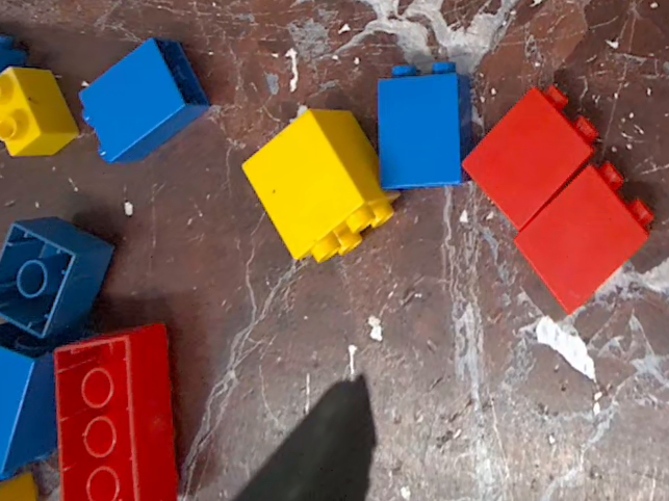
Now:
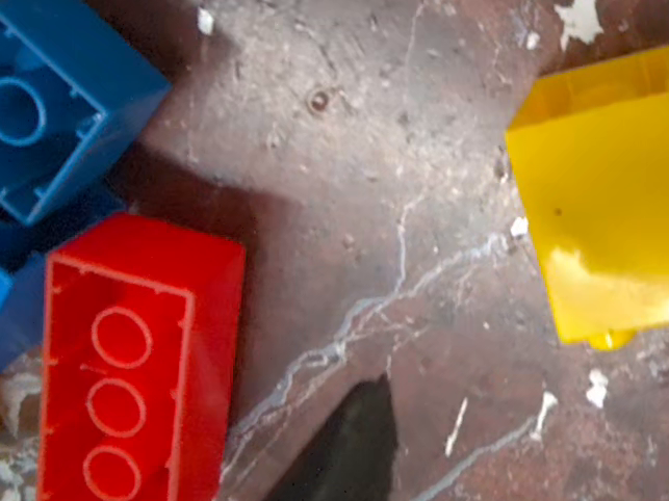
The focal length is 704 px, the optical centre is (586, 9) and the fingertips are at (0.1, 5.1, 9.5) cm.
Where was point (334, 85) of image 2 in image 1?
[197, 213]
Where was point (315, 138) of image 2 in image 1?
[193, 248]
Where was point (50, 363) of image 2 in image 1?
[61, 421]
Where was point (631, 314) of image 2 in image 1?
[322, 227]
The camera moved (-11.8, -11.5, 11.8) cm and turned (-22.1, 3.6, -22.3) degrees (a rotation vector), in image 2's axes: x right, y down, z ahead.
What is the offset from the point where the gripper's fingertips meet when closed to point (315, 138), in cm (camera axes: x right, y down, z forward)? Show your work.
In image 1: (193, 248)
Lens distortion: small
With the camera's turn undone = (193, 248) rotated by (22.1, -3.6, 22.3) degrees = (128, -200)
Shift in y = -200 − 138 = -338 px
Pixels from centre = -200 − 9 = -209 px
Depth = (focal length × move down − pixels from centre × move ahead) / shift = (704 × (-11.5) − (-209) × 11.8) / (-338) = (-8096 − (-2466.2)) / (-338) = -5629.8 / (-338) = 16.7 cm
Right of the camera ≈ -6.4 cm
Down from the camera ≈ 2.9 cm
Offset = (right, down, depth) − fingertips = (-6.4, 2.9, 16.7) − (0.1, 5.1, 9.5) = (-6.5, -2.2, 7.2) cm
Between the fingers? no
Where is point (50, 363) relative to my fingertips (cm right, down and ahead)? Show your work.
In image 1: (61, 421)
Lens distortion: small
With the camera's turn undone = (61, 421) rotated by (22.1, -3.6, 22.3) degrees = (-26, -90)
Shift in y = -90 − 363 = -453 px
Pixels from centre = -90 − 9 = -99 px
Depth = (focal length × move down − pixels from centre × move ahead) / shift = (704 × (-11.5) − (-99) × 11.8) / (-453) = (-8096 − (-1168.2)) / (-453) = -6927.8 / (-453) = 15.3 cm
Right of the camera ≈ -11.7 cm
Down from the camera ≈ 7.2 cm
Offset = (right, down, depth) − fingertips = (-11.7, 7.2, 15.3) − (0.1, 5.1, 9.5) = (-11.8, 2.1, 5.8) cm
Between the fingers? no
